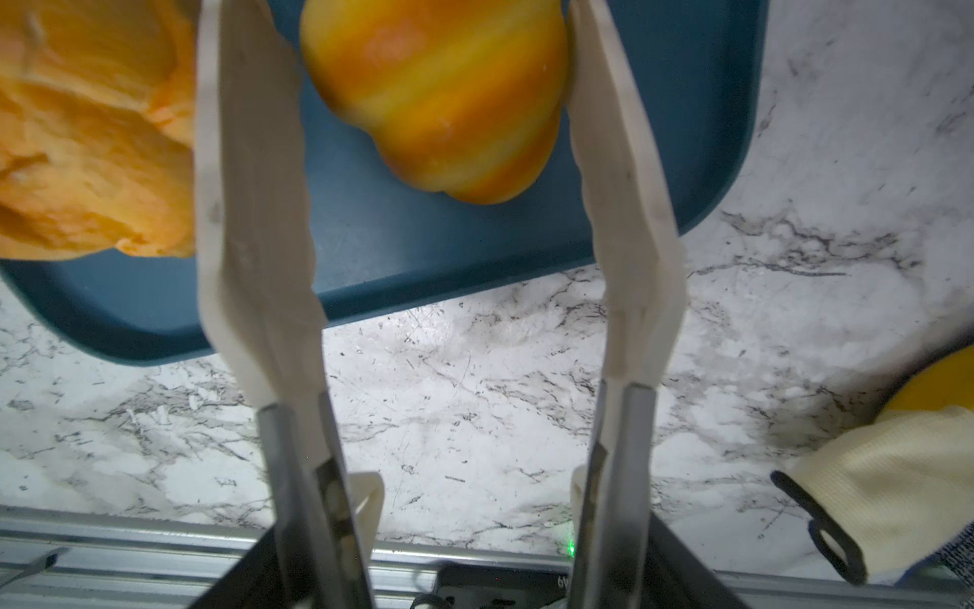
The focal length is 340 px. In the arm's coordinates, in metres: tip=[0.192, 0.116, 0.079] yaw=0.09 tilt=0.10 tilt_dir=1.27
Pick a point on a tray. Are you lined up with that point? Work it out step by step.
Tray: at (407, 248)
Going straight down, the gripper lands at: (463, 350)
Error right in the image ≈ -0.021 m
Error up in the image ≈ 0.047 m
Image right, in the arm's axes = (cos(yaw), sin(yaw)) = (cos(0.09), sin(0.09)) = (0.996, 0.090)
Image up, in the arm's axes = (-sin(yaw), cos(yaw)) = (-0.090, 0.996)
Move = error right · image right + error up · image up = -0.021 · (0.996, 0.090) + 0.047 · (-0.090, 0.996) = (-0.025, 0.045) m
Goal = tip + move = (0.192, 0.116) + (-0.025, 0.045) = (0.167, 0.161) m
Distance to move = √((-0.025)² + 0.045²) = 0.051 m
Lined up (within 0.02 m)? 0.051 ≥ 0.02, so no
